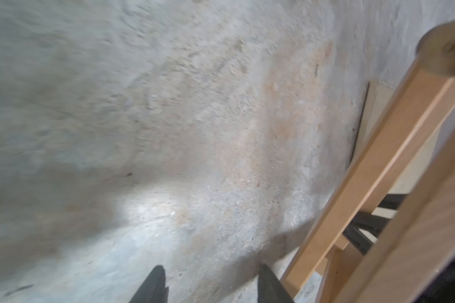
> Move the end effector until it points at the round wooden knob at (451, 47) — how far in each direction, sideways and vertical in inches? No need to be exact. Answer in JSON. Count right and down as positive.
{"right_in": 3, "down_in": -3}
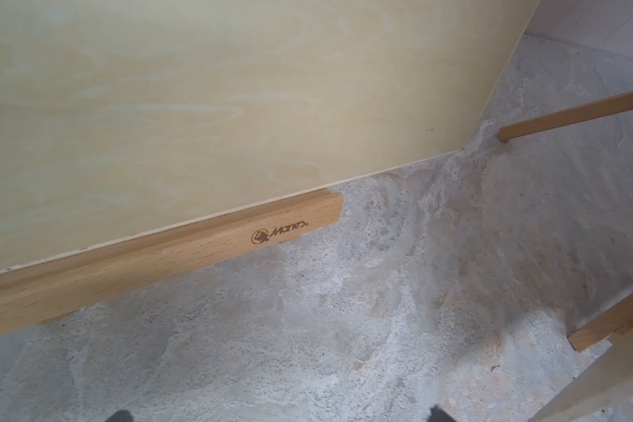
> Move the end effector until it points at the wooden ledge at (143, 268) — how far in each direction, sideways and vertical in inches? No need to be exact. Answer in JSON. Positive means right and down.
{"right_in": -3, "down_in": 0}
